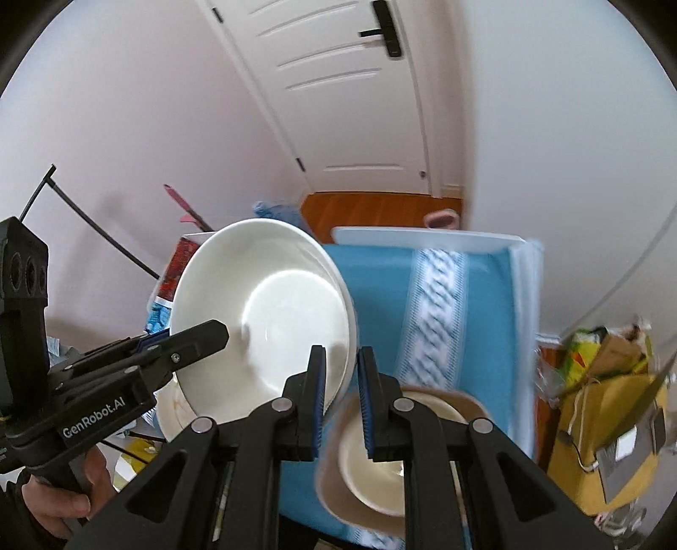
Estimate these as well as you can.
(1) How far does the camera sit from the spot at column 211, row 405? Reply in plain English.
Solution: Approximately 140 mm.
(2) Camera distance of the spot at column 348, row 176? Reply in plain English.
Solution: Looks like 1481 mm.
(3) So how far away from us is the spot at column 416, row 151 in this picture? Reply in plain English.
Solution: About 1157 mm from the camera.
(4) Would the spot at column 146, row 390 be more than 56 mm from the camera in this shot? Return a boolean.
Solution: true
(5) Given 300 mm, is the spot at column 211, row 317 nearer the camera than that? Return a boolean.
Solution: true
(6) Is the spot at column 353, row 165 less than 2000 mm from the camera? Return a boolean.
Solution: true
